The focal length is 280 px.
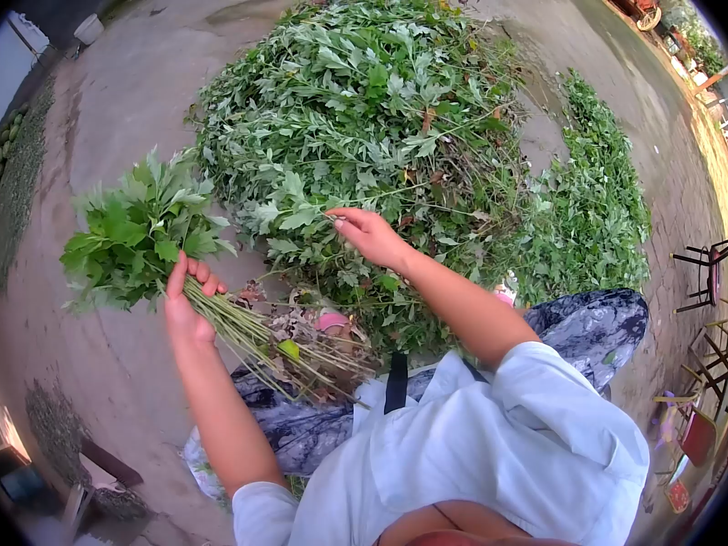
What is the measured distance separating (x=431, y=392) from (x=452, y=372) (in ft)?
0.132

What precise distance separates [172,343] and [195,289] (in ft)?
0.229

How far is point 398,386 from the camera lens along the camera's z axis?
1.352 feet

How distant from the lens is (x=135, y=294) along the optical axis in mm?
234

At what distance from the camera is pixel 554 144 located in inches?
31.16

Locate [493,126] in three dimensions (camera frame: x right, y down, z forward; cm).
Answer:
(26.2, -29.1, 45.9)

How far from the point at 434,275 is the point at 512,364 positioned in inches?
6.04

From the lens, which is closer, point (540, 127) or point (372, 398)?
point (372, 398)

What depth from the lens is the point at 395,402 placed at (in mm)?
376

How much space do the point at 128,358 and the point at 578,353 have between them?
4.209 feet

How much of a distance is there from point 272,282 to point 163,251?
550 mm

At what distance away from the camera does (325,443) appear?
0.375 m

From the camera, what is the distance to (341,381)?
1.312ft

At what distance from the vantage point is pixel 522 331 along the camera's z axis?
1.044 ft

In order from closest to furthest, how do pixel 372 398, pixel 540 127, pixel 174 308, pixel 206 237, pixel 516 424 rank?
1. pixel 516 424
2. pixel 174 308
3. pixel 206 237
4. pixel 372 398
5. pixel 540 127

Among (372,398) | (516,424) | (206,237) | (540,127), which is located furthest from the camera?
(540,127)

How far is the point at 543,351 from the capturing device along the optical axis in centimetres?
27.2

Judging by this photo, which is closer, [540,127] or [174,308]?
[174,308]

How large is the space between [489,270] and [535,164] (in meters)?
0.463

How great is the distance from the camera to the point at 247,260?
73.4 centimetres

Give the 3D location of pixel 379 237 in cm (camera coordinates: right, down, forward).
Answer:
(2.1, -4.9, 37.7)

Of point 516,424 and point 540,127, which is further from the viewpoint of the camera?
point 540,127

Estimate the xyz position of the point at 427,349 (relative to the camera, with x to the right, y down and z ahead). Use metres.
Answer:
(0.179, 0.218, 0.759)
